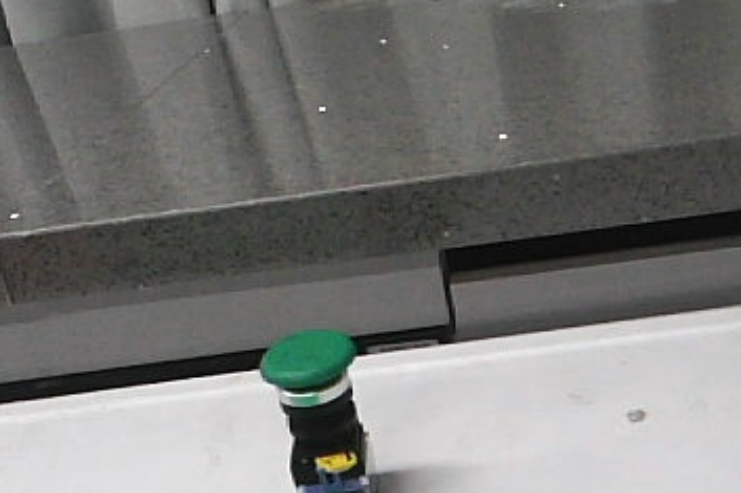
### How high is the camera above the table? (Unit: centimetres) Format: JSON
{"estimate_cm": 26.9}

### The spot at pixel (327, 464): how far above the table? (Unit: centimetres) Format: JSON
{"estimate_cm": 3.7}

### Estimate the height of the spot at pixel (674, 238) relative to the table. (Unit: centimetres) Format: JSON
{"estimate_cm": 3.5}

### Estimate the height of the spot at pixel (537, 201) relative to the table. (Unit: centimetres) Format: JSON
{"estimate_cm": 7.9}

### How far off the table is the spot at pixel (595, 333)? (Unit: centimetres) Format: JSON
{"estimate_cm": 0.0}

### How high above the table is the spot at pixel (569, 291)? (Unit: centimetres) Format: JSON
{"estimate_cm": 1.9}

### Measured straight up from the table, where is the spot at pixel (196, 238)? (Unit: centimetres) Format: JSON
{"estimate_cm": 8.4}

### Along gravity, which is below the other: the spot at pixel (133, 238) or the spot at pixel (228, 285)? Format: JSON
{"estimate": "spot at pixel (228, 285)"}

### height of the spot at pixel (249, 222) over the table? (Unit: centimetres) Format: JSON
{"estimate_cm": 8.8}

